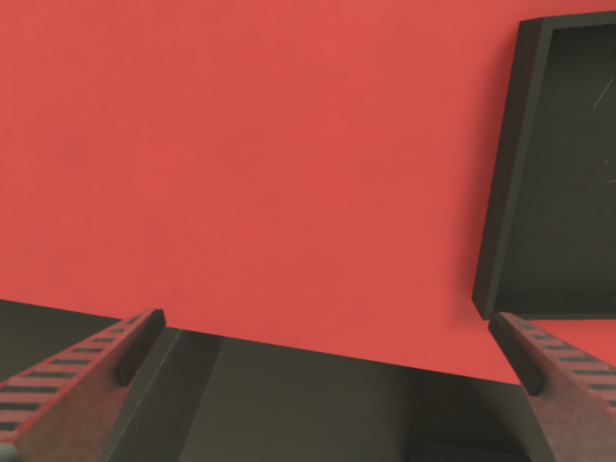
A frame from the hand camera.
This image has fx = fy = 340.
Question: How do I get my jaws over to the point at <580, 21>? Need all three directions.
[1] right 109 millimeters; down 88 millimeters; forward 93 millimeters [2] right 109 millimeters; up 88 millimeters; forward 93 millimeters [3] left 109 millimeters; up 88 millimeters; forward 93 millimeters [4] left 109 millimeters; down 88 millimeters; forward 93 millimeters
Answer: 2

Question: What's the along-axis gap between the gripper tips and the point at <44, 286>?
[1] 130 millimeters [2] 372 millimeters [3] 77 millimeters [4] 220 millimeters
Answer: 1

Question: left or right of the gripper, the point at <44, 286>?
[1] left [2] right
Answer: 1

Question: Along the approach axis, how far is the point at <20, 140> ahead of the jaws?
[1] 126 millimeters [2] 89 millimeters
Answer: 1

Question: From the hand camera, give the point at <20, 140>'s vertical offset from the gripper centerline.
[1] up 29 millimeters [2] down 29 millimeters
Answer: 1

